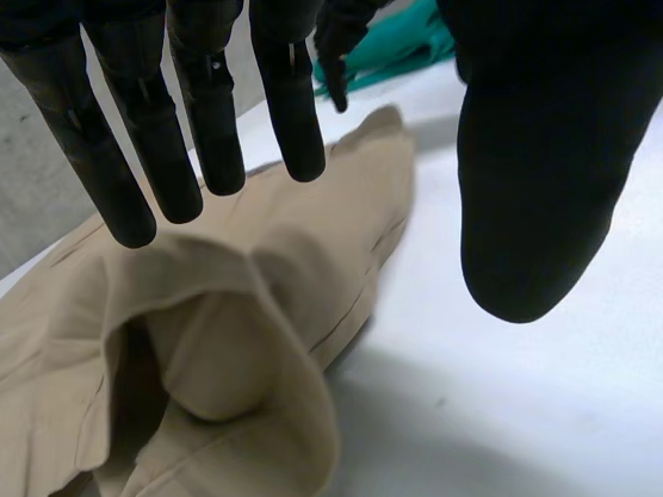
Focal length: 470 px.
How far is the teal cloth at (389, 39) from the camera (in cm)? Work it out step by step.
Real span ≈ 7.3 cm
Edges: (381, 20), (403, 73)
Span in the image = sqrt((403 - 381)^2 + (73 - 20)^2) = 57 px
Distance from the camera = focal length * real span / span in the image = 470 * 7.3 / 57 = 60.2 cm
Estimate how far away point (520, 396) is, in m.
0.190
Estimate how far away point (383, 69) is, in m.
0.608
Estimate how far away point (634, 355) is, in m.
0.186
